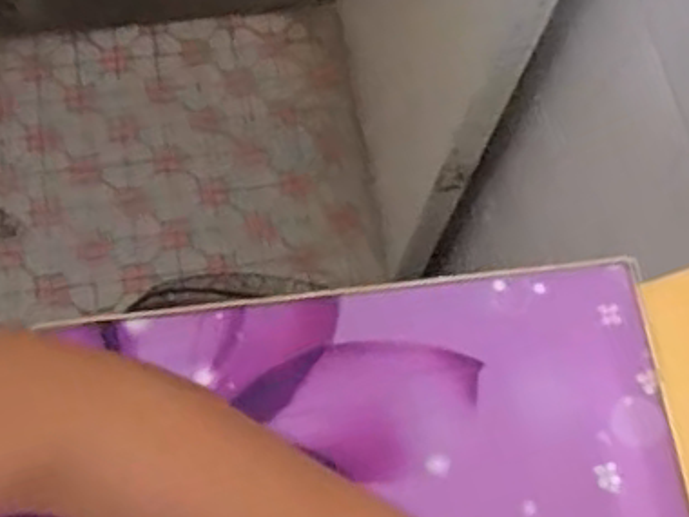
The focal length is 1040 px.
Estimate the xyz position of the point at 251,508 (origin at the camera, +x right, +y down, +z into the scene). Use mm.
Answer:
(-35, 93, 385)

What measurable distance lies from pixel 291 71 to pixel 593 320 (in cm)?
120.5

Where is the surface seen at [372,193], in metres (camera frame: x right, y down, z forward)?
(0.043, -0.100, 1.582)

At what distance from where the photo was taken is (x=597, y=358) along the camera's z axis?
0.562 meters

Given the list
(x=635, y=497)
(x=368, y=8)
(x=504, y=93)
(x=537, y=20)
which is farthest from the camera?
(x=368, y=8)

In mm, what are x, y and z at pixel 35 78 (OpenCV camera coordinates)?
(-506, -294, 1666)

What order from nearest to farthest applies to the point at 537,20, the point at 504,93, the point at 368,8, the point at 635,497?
the point at 635,497 → the point at 537,20 → the point at 504,93 → the point at 368,8

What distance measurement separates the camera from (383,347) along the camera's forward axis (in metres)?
0.566

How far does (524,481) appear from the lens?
0.540m

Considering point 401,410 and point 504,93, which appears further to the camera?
point 504,93

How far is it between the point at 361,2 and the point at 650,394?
3.924ft

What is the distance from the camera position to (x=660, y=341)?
0.568 m

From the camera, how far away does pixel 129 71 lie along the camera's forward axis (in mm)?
1685

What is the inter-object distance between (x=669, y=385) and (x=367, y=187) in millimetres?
1061

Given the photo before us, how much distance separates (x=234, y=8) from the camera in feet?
5.872

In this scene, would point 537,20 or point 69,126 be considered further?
point 69,126

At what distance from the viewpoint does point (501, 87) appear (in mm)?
1002

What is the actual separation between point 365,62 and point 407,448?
1.172 meters

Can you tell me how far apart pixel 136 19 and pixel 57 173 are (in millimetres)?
323

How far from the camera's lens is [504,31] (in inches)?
35.86

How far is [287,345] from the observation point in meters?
0.566

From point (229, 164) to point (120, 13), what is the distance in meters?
0.375

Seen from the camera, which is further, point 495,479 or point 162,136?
point 162,136
